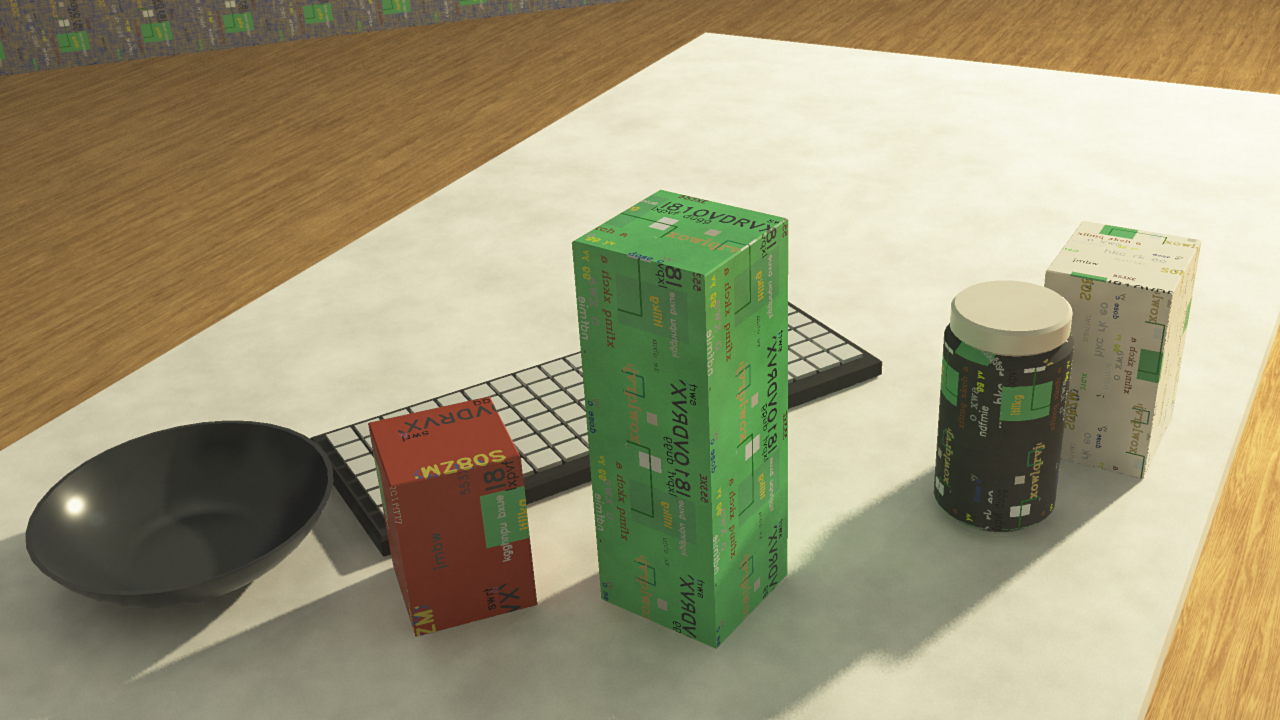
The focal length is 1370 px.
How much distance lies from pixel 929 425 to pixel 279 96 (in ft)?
9.78

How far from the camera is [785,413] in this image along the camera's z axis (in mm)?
695

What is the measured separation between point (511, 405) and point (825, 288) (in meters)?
0.29

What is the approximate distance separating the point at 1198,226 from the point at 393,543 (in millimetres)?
725

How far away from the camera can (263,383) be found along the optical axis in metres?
0.96

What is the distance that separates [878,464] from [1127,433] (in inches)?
5.72

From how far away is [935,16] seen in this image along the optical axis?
3.87 meters

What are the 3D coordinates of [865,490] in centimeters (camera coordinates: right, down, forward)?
(13.4, 7.8, 81.4)

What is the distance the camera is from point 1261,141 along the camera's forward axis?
126.1 centimetres

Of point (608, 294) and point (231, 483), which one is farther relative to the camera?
point (231, 483)

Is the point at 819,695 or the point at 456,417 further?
the point at 456,417

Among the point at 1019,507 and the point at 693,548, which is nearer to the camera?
the point at 693,548

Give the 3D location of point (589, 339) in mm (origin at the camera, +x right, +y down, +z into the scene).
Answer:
(-24, -10, 656)

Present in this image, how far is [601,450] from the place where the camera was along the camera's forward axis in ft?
2.25

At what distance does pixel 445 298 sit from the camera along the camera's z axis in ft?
3.50

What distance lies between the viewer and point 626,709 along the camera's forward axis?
0.67 meters

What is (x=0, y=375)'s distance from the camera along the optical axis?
2.31 metres
